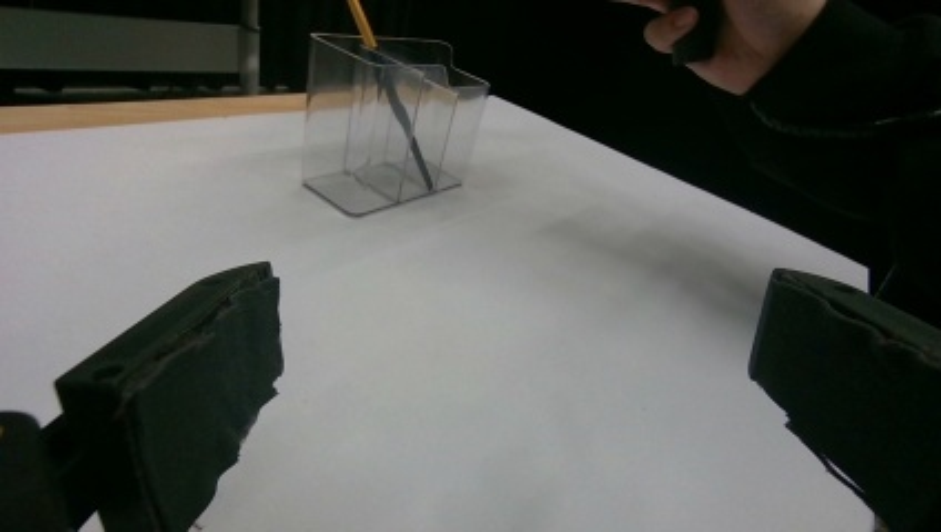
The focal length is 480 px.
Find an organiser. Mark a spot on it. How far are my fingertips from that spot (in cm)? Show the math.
Where the fingertips would meet: at (511, 298), depth ≈ 11.4 cm
Organiser: at (334, 134), depth ≈ 30.9 cm
Forward = object depth - fingertip depth = 30.9 - 11.4 = 19.5 cm
Right of the fingertips ≈ -9.7 cm
Down from the fingertips ≈ -9.3 cm
Straight-line distance = √(forward² + right² + down²) = √(19.5² + (-9.7)² + (-9.3)²) = 23.7 cm
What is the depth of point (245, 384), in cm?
7.5
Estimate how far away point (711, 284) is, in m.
0.376
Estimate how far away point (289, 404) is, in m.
0.193
